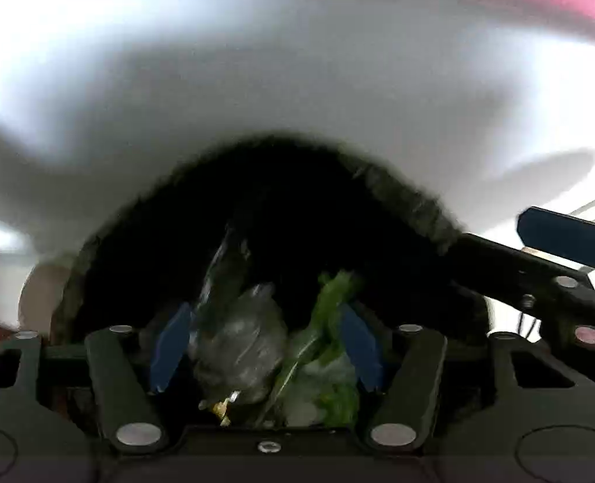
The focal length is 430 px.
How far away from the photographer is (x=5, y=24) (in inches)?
7.45

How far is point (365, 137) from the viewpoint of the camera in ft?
1.178

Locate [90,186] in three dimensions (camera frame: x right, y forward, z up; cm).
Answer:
(-20.8, 39.9, 5.3)

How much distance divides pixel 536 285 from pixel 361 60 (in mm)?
195

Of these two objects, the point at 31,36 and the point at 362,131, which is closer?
the point at 31,36

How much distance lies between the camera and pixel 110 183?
15.58 inches

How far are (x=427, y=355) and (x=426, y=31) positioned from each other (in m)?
0.224

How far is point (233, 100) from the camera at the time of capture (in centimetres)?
29.7

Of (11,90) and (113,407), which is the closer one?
(113,407)

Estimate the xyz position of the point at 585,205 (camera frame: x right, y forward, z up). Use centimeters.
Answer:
(46.7, 58.6, 4.7)

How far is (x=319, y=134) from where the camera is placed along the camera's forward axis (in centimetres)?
34.7

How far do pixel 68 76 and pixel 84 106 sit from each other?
3.5 centimetres

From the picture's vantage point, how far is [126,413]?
0.065 metres

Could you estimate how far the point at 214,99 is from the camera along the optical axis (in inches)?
11.53

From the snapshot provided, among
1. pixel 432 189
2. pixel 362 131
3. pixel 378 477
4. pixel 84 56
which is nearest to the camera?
pixel 378 477

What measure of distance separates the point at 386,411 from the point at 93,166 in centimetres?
36.8

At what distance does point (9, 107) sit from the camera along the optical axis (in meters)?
0.264

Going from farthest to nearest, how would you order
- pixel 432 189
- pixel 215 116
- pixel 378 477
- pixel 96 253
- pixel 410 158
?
pixel 432 189, pixel 410 158, pixel 215 116, pixel 96 253, pixel 378 477

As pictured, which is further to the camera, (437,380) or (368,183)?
(368,183)

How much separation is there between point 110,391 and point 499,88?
0.334m

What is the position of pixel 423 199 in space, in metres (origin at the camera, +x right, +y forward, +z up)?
(0.098, 0.324, 0.031)

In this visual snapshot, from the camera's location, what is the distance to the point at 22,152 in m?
0.324

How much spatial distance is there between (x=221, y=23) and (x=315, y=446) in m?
0.229
